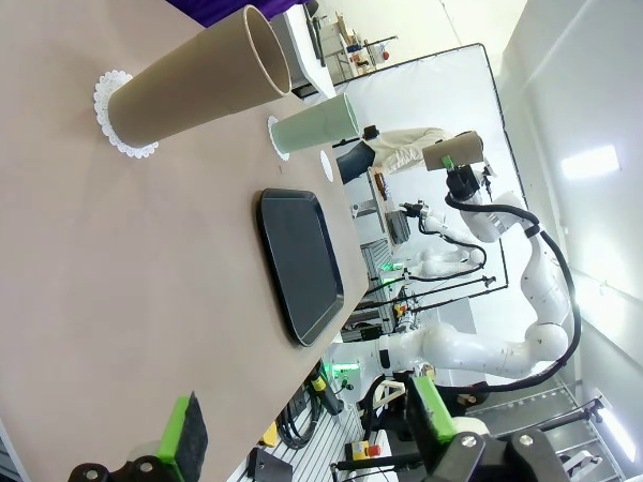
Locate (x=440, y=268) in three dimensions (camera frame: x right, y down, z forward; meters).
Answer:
(0.847, 0.190, 2.663)

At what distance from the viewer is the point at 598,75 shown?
242.1cm

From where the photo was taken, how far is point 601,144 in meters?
2.675

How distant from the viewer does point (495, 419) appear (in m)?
3.418

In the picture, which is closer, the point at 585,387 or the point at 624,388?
the point at 624,388

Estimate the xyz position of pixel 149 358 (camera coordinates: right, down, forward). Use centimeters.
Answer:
(-14.2, 9.7, 29.0)

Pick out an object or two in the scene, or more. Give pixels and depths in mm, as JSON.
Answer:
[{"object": "tray", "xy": [299, 264], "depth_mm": 699}, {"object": "mint cup", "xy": [317, 125], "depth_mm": 707}]

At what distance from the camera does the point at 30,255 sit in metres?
0.202

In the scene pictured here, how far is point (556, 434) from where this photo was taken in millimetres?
2865

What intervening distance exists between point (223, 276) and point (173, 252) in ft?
0.301

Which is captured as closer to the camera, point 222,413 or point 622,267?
point 222,413

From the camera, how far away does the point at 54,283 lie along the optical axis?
0.217m

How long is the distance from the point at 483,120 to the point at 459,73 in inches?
19.11

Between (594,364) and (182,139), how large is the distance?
172.32 inches

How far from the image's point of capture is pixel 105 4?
1.026 feet

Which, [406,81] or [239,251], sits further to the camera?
[406,81]

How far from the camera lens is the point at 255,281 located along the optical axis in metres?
0.519

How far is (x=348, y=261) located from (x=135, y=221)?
0.855 meters
